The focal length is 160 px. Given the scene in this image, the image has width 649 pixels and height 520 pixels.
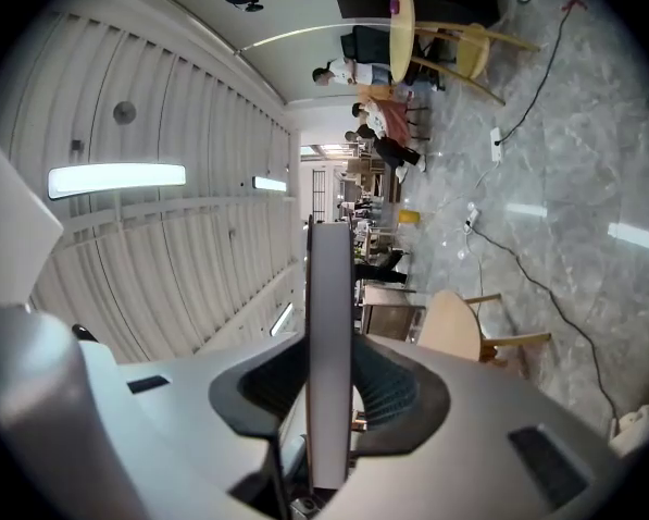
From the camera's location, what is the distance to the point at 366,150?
343.0 cm

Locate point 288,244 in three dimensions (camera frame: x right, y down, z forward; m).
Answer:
(-0.931, -0.406, 4.203)

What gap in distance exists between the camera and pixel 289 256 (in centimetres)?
438.7

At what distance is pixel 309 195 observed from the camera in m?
4.216

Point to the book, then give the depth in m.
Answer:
(329, 306), 0.097 m

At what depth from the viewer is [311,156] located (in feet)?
12.555

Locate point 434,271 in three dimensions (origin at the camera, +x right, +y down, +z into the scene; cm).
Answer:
(117.8, 13.1, 156.6)

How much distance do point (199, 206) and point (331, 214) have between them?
10.688ft

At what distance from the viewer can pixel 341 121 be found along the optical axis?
2848 mm

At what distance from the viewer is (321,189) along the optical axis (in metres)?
4.108

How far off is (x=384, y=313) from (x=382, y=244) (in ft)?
8.297

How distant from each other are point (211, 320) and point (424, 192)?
335.9 centimetres

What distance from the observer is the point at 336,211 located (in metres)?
4.291

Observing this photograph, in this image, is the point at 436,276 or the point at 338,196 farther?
the point at 338,196

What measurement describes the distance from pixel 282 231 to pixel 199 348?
2824 millimetres

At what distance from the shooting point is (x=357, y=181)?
3.907m

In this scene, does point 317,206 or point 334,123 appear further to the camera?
point 317,206

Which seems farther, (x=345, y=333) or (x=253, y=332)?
(x=253, y=332)
